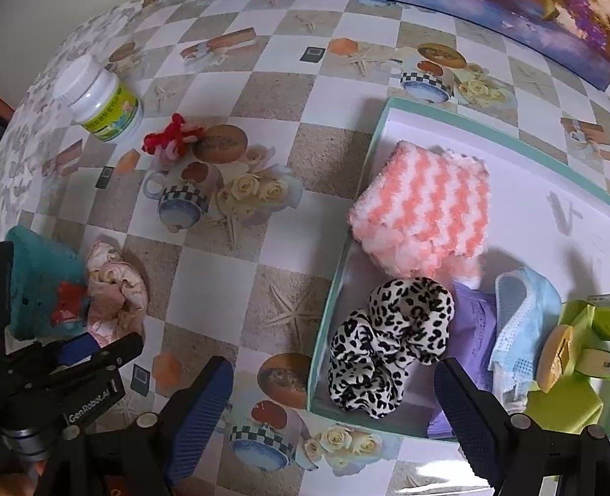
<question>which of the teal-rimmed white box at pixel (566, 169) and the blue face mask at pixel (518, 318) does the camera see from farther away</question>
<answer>teal-rimmed white box</answer>
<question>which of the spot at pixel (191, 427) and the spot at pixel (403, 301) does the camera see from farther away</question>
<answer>spot at pixel (403, 301)</answer>
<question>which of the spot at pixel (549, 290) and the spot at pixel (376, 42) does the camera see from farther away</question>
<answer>spot at pixel (376, 42)</answer>
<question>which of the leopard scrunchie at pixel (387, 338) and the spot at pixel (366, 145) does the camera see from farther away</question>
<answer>spot at pixel (366, 145)</answer>
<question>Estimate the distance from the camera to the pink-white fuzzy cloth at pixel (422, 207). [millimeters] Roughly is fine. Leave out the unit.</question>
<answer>169</answer>
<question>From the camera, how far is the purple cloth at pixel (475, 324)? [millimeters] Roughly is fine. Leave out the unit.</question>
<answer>158</answer>
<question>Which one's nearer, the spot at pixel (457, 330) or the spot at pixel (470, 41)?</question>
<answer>spot at pixel (457, 330)</answer>
